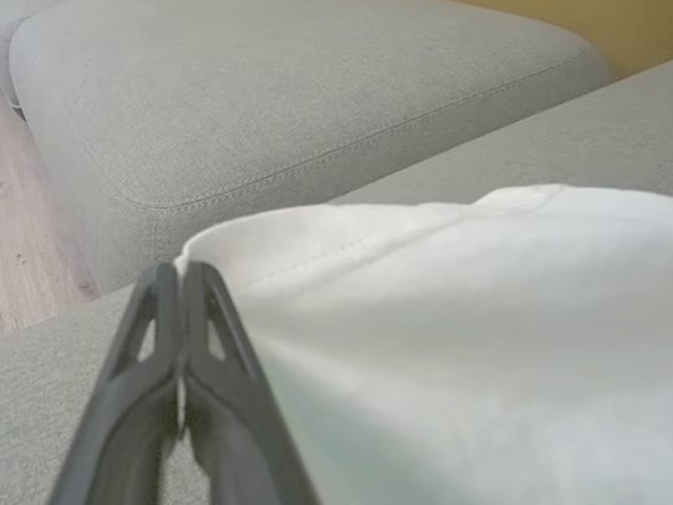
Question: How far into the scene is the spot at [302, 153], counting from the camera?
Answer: Roughly 54.6 cm from the viewpoint.

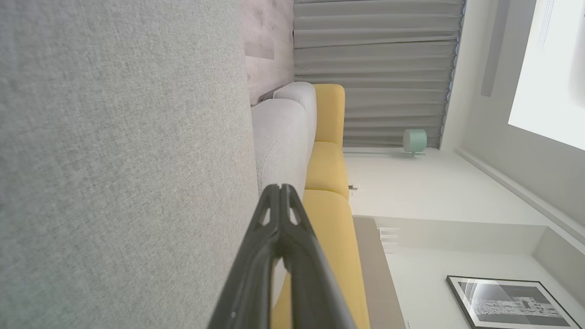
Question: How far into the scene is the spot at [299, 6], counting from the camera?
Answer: Roughly 327.7 cm from the viewpoint.

